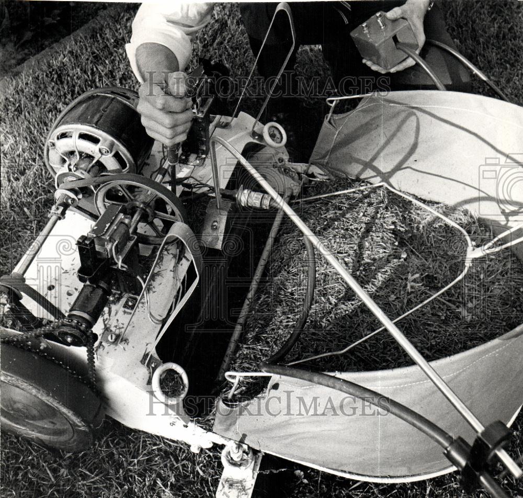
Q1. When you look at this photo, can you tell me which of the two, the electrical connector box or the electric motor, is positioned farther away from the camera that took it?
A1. The farther one is the electrical connector box.

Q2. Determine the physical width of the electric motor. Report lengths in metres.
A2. Maybe 0.16m.

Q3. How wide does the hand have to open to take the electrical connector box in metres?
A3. roughly 0.10m

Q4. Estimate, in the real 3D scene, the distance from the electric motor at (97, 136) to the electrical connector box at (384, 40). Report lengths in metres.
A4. It's about 0.55m.

